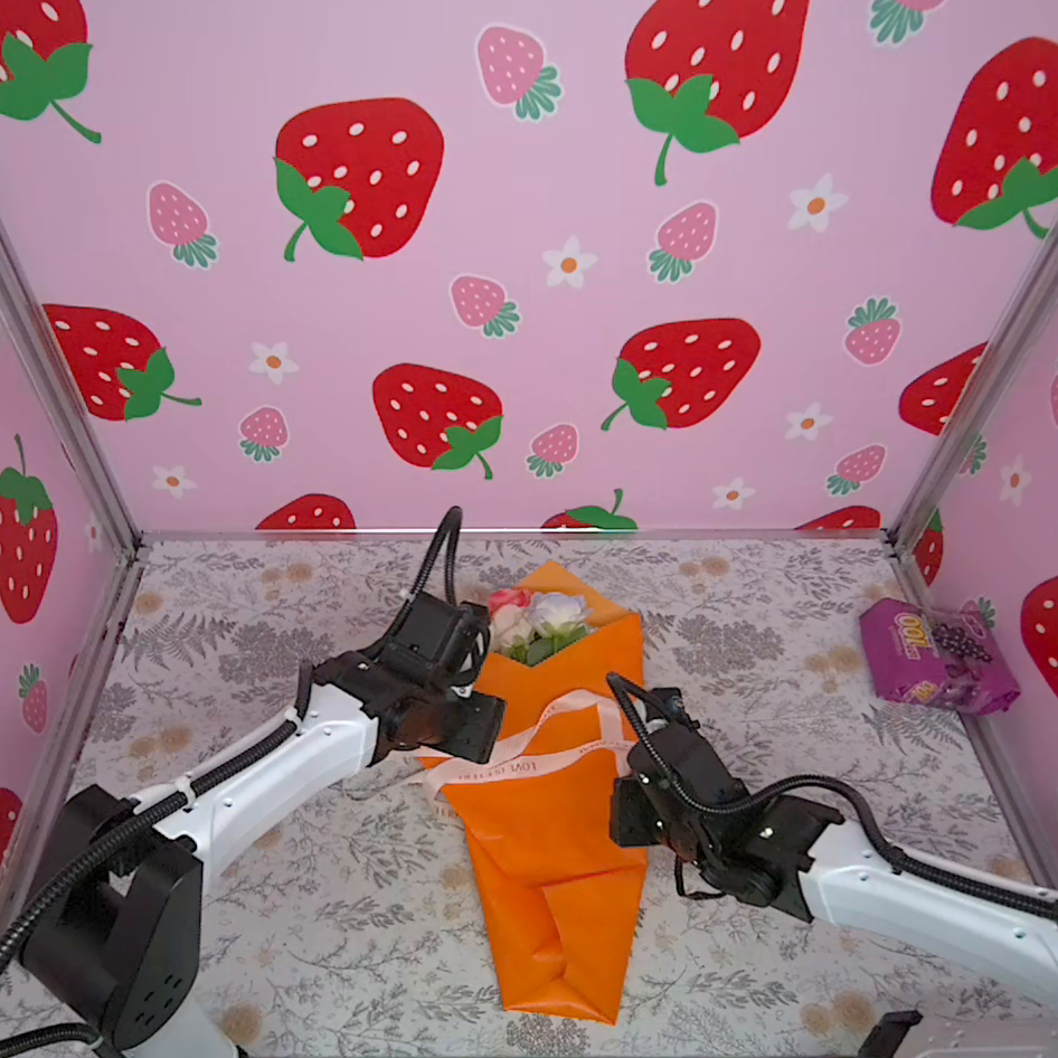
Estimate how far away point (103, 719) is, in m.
1.035
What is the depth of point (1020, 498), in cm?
102.4
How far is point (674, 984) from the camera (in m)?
0.833
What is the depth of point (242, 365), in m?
1.057
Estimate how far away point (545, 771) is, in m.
0.951
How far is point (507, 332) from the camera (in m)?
1.026
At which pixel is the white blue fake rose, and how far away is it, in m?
(558, 610), 1.038 m
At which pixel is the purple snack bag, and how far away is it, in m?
(952, 661), 1.025 m
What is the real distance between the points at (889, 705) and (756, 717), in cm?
17.6
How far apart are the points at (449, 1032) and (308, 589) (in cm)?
62.4
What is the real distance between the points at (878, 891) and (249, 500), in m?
0.976
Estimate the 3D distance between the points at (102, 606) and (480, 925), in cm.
74.8
